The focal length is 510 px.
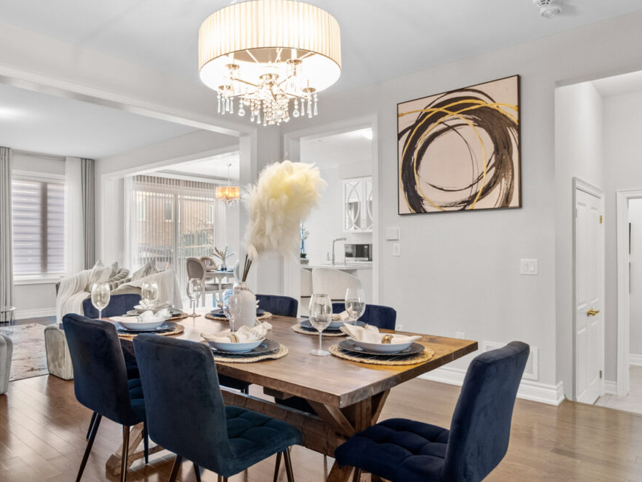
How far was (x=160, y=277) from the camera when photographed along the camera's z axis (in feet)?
19.0

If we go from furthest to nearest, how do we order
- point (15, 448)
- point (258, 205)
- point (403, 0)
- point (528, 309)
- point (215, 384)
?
point (528, 309) → point (403, 0) → point (15, 448) → point (258, 205) → point (215, 384)

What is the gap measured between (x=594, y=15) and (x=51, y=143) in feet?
22.1

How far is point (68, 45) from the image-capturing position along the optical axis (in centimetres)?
368

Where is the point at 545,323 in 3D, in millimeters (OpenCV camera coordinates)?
(1610, 612, 3874)

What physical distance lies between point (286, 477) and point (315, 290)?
2.15 metres

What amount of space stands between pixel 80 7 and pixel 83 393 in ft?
7.94

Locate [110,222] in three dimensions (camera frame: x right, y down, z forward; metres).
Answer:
(-3.69, -0.31, 8.52)

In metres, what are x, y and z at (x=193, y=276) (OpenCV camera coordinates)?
(-0.65, 0.18, 2.50)

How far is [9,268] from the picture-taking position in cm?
728

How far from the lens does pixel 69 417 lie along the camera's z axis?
127 inches

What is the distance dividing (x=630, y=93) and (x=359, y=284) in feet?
14.1

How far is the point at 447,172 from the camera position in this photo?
14.1 ft

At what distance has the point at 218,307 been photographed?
10.2 ft

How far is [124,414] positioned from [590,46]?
3754 millimetres

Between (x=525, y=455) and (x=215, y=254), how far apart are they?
2033mm

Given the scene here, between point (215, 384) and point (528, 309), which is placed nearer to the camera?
point (215, 384)

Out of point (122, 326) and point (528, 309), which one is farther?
point (528, 309)

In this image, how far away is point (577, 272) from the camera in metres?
4.06

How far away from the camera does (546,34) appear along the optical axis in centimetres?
388

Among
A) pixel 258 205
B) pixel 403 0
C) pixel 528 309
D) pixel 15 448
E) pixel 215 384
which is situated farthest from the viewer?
pixel 528 309

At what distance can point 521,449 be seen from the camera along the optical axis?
9.73 feet

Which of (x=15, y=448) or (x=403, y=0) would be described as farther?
(x=403, y=0)
